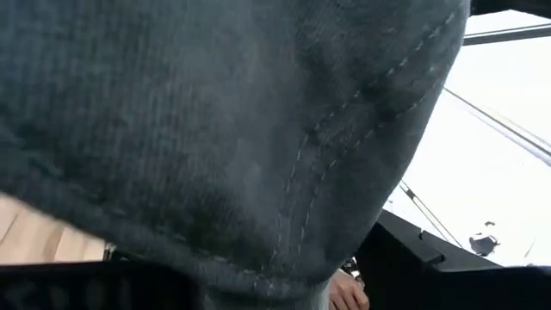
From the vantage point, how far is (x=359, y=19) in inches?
2.52

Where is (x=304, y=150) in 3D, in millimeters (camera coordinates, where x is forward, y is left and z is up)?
(69, -7, 2)

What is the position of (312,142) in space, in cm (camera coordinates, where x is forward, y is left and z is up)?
(7.0, -0.9, 0.4)

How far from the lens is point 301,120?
2.69 inches

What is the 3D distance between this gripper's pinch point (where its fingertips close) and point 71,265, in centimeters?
8.3

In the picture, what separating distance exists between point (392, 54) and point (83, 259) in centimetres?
68.4

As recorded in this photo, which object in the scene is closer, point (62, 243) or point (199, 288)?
point (199, 288)

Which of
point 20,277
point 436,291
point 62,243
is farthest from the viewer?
point 62,243

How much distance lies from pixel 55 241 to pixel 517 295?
67.5cm

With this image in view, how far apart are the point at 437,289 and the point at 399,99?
4.3cm

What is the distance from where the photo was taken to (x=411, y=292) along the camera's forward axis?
64 millimetres

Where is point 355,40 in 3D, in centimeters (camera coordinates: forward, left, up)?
(6.5, -1.8, 2.7)

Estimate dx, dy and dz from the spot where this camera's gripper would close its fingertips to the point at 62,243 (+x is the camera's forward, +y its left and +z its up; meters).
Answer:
(0.422, 0.425, -0.145)

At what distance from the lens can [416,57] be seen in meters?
0.065

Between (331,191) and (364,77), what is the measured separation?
1.16 inches

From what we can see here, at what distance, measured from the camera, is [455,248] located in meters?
0.065

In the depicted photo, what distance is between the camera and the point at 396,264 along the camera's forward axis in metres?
0.070

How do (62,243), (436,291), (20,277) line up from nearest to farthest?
(20,277), (436,291), (62,243)

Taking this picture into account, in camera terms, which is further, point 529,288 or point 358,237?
point 358,237

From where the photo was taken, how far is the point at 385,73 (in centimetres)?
6.6

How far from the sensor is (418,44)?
0.065 metres

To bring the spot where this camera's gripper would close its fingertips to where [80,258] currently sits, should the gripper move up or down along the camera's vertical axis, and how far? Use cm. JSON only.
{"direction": "down", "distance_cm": 18.2}

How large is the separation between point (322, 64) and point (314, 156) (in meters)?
0.022

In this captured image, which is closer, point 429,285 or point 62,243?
point 429,285

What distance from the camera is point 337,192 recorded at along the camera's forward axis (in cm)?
7.3

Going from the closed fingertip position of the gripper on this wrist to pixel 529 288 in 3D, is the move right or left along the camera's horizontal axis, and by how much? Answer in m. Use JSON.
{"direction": "right", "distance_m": 0.024}
